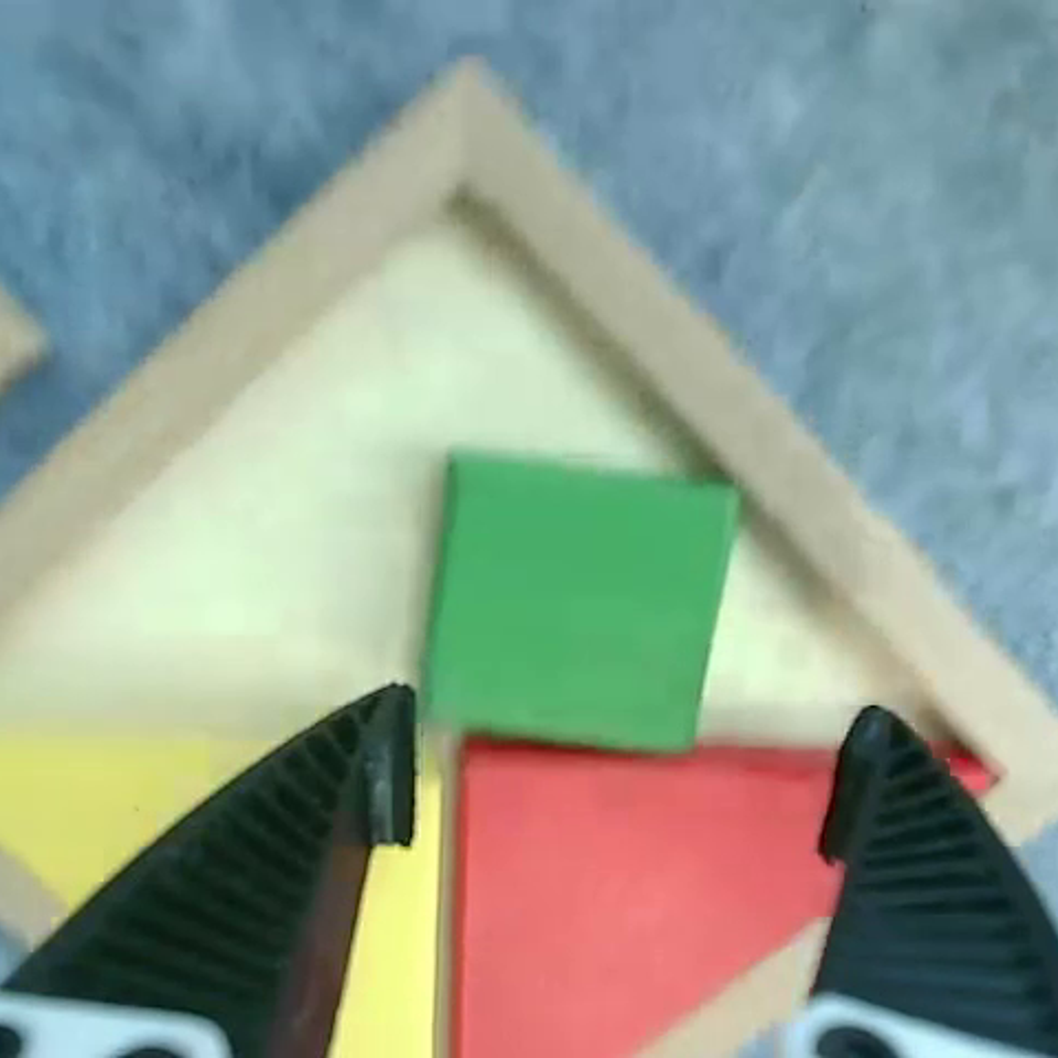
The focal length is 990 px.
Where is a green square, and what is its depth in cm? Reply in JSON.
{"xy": [578, 598], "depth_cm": 12.2}
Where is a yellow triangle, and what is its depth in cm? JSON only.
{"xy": [82, 807], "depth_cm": 12.7}
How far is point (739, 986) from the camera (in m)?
0.13
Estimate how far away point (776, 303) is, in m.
0.13
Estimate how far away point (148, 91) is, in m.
0.12
